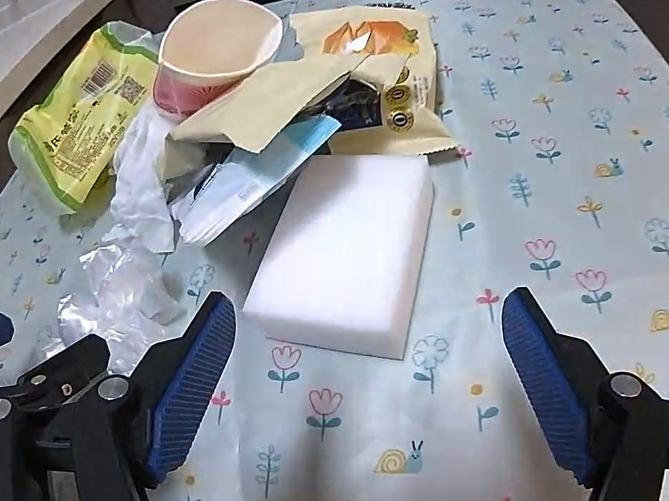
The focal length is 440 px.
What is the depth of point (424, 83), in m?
0.263
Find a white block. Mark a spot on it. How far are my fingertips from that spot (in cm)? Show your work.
Where the fingertips would meet: pixel (372, 308), depth ~ 12.9 cm
White block: pixel (336, 278), depth ~ 18.6 cm
Ahead = object depth - fingertip depth = 18.6 - 12.9 = 5.7 cm
Right of the fingertips ~ -1.5 cm
Down from the fingertips ~ 0.2 cm
Distance = sqrt(ahead**2 + right**2 + down**2) = sqrt(5.7**2 + (-1.5)**2 + 0.2**2) = 5.9 cm
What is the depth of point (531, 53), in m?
0.326
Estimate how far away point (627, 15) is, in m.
0.352
